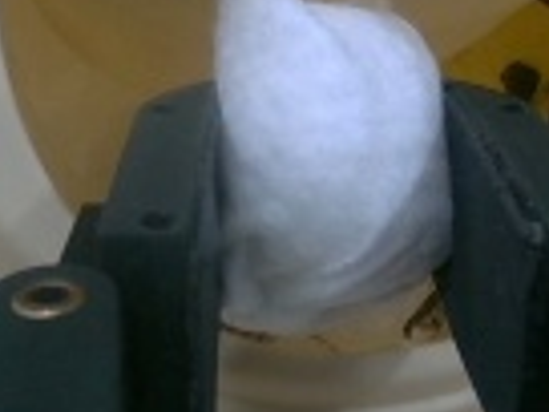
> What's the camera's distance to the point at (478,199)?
3.6 in
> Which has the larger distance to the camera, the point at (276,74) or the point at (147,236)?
the point at (276,74)
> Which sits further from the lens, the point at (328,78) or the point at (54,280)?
the point at (328,78)
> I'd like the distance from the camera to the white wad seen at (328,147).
3.7 in
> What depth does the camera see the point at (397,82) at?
4.0 in
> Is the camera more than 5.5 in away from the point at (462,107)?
no
